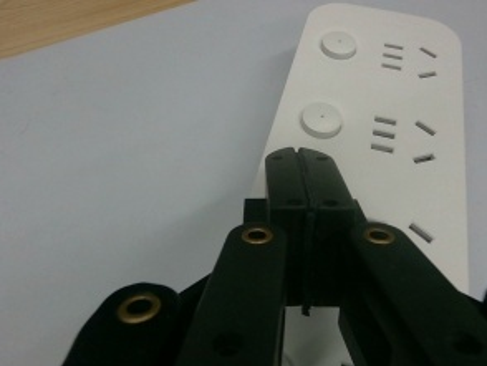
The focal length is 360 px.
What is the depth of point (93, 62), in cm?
18.6
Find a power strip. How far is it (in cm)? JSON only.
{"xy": [370, 106], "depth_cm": 13.2}
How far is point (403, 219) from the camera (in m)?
0.109
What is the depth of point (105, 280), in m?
0.130
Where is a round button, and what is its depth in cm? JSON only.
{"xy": [322, 120], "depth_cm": 12.6}
